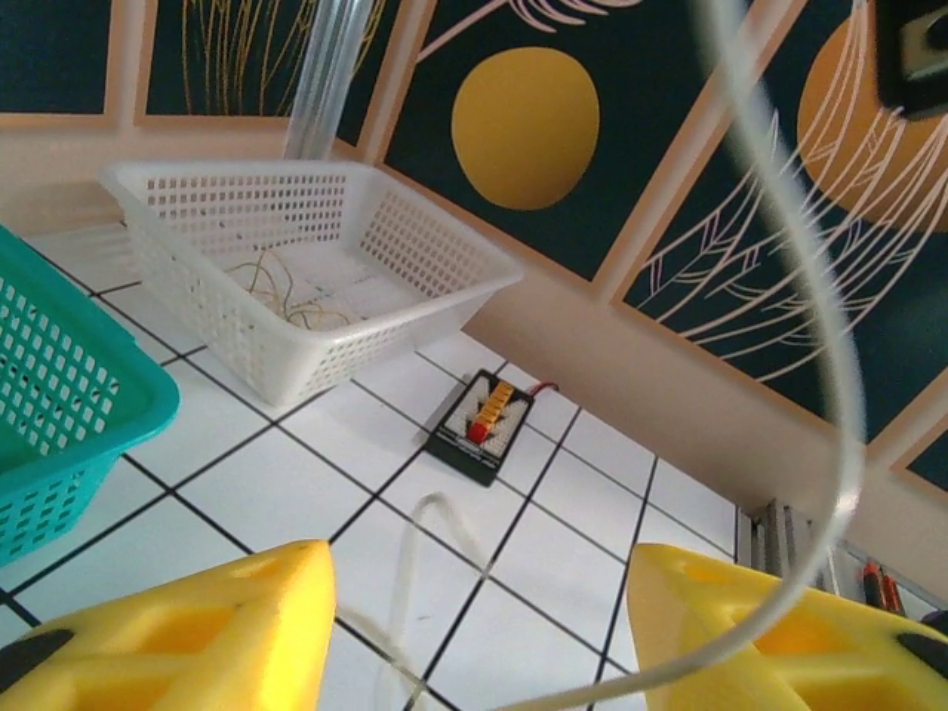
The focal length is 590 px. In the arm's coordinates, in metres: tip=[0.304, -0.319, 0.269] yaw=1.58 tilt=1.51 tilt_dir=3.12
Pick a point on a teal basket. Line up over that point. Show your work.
Teal basket: at (83, 396)
Going straight down, the gripper lands: below the picture
Offset right in the picture ≈ -0.163 m
Offset up in the picture ≈ 0.206 m
Picture right, in the arm's axes = (cos(yaw), sin(yaw)) = (cos(1.58), sin(1.58)) = (-0.009, 1.000)
Picture up, in the arm's axes = (-sin(yaw), cos(yaw)) = (-1.000, -0.009)
Move = offset right × picture right + offset up × picture up = -0.163 × (-0.009, 1.000) + 0.206 × (-1.000, -0.009) = (-0.205, -0.165) m
Target = tip + move = (0.304, -0.319) + (-0.205, -0.165) = (0.099, -0.484) m
Distance to move = √((-0.205)² + (-0.165)²) = 0.263 m
Lined up before the move (within 0.02 m)? 0.263 ≥ 0.02, so no
